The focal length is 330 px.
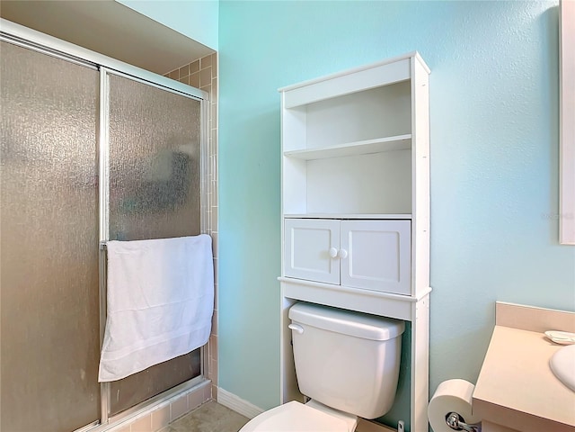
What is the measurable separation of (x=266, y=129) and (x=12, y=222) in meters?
1.16

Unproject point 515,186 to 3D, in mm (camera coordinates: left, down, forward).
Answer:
(-763, -98, 1089)

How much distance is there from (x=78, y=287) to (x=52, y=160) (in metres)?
0.55

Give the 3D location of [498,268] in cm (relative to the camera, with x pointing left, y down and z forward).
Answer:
(-73, 18, 112)

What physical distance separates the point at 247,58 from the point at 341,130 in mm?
751

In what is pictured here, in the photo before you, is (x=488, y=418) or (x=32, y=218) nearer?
(x=488, y=418)

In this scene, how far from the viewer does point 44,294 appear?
4.35 feet

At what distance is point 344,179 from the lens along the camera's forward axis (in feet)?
4.79

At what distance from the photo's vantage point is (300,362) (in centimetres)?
136

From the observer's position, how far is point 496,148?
1.12 metres

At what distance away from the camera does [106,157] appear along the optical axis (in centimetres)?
150

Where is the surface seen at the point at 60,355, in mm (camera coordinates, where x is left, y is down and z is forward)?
(955, 584, 1368)

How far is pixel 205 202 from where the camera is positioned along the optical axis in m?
1.95

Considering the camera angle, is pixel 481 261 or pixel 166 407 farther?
pixel 166 407

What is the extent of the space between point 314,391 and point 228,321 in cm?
72

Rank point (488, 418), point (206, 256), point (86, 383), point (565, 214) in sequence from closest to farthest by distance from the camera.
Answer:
point (488, 418) → point (565, 214) → point (86, 383) → point (206, 256)

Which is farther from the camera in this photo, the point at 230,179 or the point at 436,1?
the point at 230,179

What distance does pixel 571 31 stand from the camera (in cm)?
99

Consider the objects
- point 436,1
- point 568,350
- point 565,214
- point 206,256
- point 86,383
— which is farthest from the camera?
point 206,256

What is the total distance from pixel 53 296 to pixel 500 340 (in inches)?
65.3

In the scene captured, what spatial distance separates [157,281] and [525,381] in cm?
147

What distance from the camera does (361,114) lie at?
1.41 meters

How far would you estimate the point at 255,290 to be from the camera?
5.79 feet
